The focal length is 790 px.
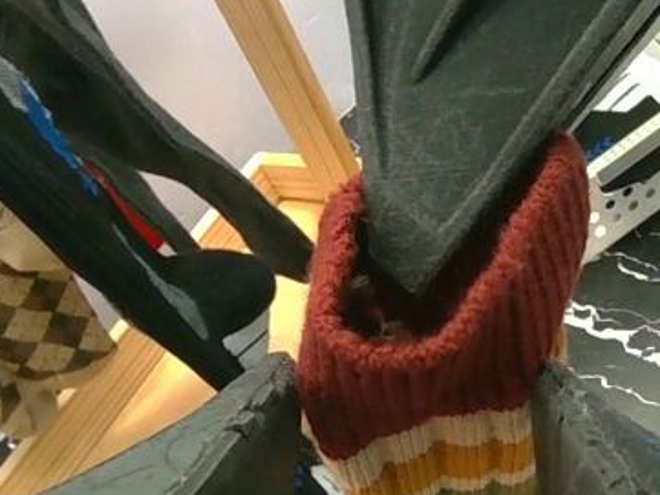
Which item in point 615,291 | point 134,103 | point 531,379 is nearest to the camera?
point 531,379

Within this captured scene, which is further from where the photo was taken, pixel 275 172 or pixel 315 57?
pixel 315 57

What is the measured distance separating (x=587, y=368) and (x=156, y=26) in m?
0.479

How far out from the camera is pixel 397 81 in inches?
5.16

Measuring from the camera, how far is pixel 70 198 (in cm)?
24.8

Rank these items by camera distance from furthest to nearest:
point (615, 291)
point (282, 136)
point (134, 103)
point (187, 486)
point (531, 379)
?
point (282, 136)
point (615, 291)
point (134, 103)
point (531, 379)
point (187, 486)

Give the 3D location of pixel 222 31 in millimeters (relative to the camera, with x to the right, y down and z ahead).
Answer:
(-97, -202, 765)

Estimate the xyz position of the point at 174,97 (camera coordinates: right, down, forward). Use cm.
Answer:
(-13.9, -13.7, 75.4)

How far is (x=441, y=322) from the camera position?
13.7 cm

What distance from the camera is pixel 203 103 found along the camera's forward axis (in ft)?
2.537

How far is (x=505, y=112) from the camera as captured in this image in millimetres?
122

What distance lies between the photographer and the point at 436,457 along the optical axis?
138 mm

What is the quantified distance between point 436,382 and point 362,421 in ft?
0.052

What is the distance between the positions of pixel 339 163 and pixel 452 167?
1.741 ft

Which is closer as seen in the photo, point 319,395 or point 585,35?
point 585,35

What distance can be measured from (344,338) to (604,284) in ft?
1.480

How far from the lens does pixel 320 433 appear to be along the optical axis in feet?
0.460

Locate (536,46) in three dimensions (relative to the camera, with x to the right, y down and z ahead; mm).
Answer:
(31, -30, 118)

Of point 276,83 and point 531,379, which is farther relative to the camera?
point 276,83

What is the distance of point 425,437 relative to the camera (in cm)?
13.6

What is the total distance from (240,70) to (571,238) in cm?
68.7

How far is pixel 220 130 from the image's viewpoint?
0.788 meters
